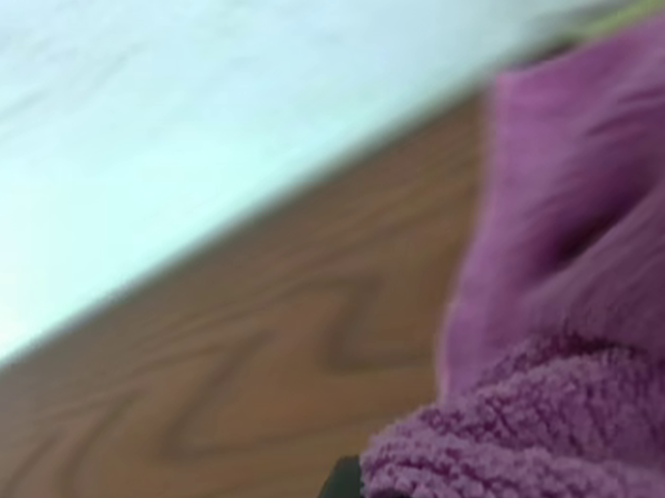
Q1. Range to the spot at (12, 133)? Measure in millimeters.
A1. 306 mm

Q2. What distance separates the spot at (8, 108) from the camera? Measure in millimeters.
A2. 293 mm

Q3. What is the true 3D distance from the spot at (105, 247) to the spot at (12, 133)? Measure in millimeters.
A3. 108 mm

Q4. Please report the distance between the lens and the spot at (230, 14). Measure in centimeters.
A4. 27.2 cm

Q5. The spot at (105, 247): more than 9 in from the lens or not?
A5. yes

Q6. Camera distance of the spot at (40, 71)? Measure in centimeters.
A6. 27.9 cm

